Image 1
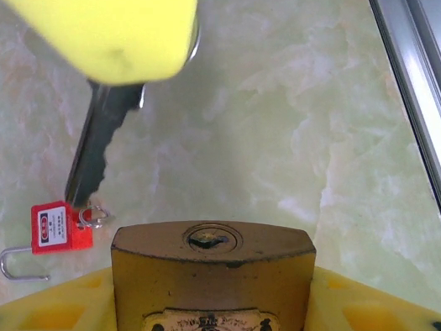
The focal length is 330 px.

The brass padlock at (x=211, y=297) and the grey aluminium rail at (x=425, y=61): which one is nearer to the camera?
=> the brass padlock
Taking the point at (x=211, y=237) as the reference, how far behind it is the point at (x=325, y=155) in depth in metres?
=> approx. 0.120m
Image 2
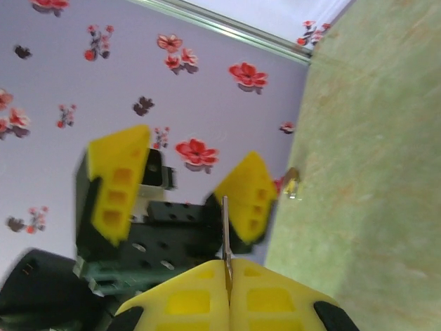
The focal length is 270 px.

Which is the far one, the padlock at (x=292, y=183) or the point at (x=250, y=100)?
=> the point at (x=250, y=100)
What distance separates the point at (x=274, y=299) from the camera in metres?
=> approx. 0.072m
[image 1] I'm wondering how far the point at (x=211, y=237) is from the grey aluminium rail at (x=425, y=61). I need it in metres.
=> approx. 0.175m
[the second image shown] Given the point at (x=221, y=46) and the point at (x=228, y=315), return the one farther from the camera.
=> the point at (x=221, y=46)
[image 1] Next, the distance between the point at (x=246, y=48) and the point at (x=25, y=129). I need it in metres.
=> approx. 0.219m
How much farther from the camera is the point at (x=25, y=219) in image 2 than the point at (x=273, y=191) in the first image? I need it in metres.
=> 0.435m
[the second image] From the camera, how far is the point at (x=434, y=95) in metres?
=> approx. 0.306m
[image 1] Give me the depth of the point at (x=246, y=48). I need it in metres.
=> approx. 0.230m
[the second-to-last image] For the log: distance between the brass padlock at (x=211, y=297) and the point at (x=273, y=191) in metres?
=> approx. 0.143m
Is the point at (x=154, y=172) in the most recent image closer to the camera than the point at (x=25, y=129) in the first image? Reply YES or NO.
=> YES
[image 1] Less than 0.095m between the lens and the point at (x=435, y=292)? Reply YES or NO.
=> NO
